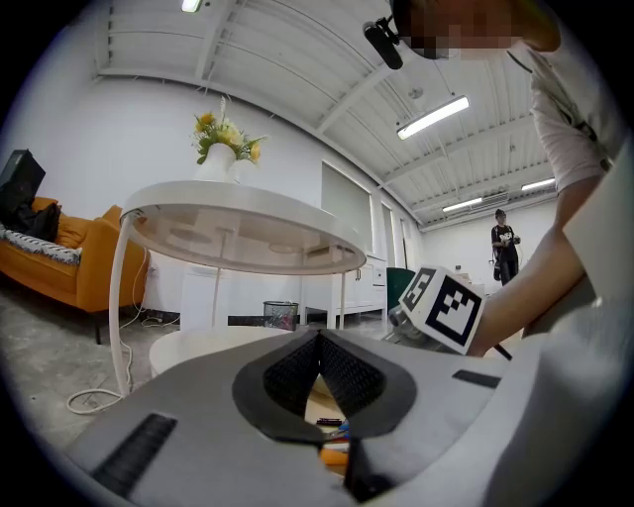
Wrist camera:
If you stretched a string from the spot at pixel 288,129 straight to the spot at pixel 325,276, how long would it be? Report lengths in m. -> 2.33 metres.
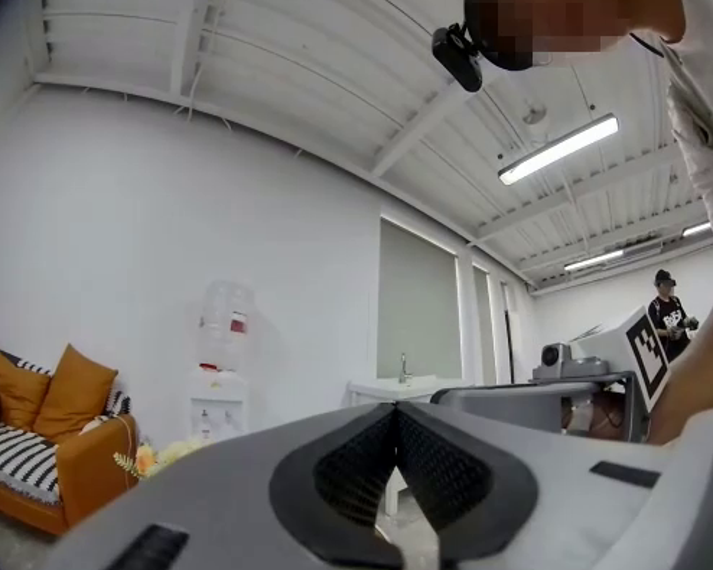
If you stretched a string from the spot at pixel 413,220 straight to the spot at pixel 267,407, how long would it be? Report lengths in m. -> 2.48 metres.
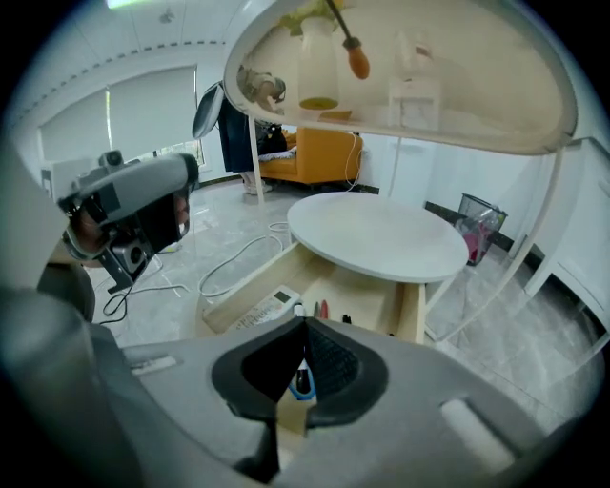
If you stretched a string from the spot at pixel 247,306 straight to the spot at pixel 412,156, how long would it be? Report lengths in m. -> 1.05 metres.
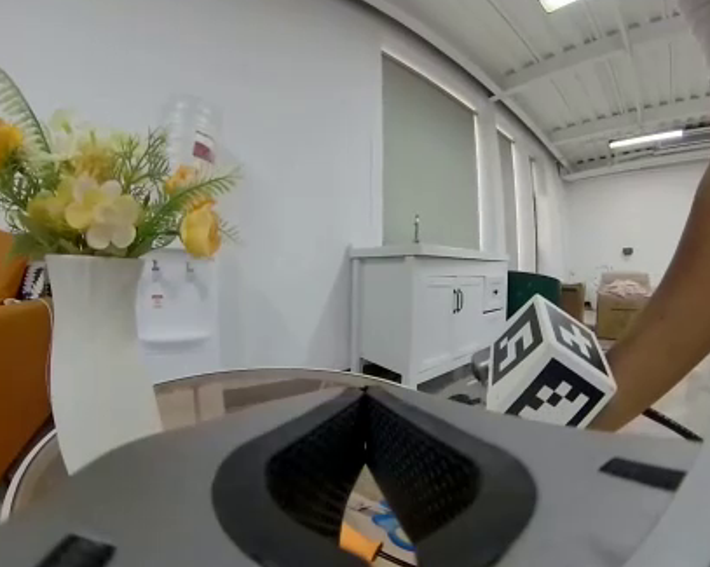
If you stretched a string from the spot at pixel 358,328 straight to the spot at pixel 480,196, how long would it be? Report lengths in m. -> 2.08 metres.
